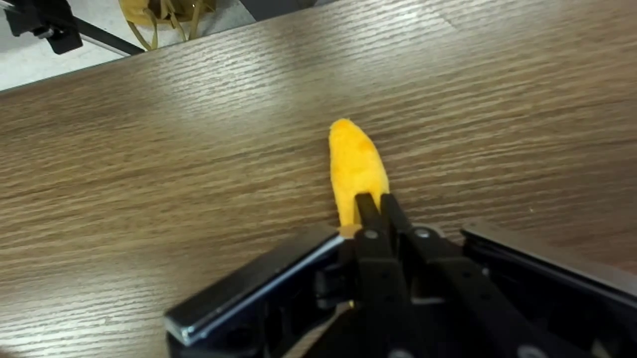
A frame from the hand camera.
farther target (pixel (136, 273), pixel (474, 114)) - pixel (136, 273)
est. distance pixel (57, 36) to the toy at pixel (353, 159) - 26 centimeters
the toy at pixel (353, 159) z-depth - 18 centimeters
